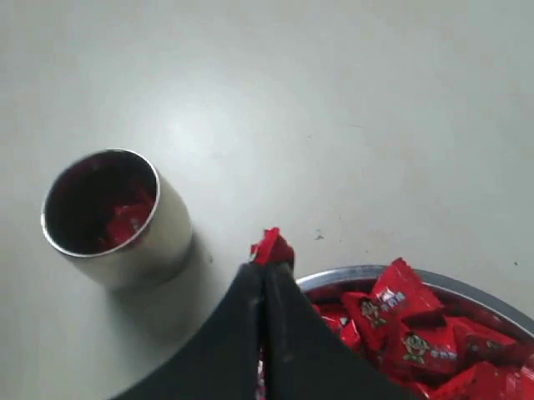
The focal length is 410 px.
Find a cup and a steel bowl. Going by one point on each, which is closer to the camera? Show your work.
Cup: pixel (113, 217), depth ≈ 26.2 cm
Steel bowl: pixel (325, 287), depth ≈ 23.4 cm
Depths: 23.4 < 26.2
Answer: steel bowl
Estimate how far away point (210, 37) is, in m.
0.40
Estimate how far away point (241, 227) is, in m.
0.30
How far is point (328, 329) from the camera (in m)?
0.08
